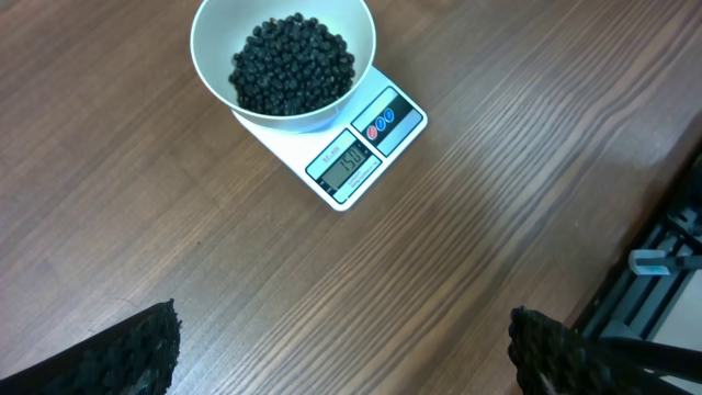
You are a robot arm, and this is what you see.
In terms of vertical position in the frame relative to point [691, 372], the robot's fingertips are further up.
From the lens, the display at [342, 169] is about 38.1 cm away.
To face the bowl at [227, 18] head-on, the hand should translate 12.3 cm left and 7.8 cm up.
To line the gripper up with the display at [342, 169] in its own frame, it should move 1.0 cm left and 6.8 cm down.
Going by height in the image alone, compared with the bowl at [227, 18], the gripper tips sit lower.
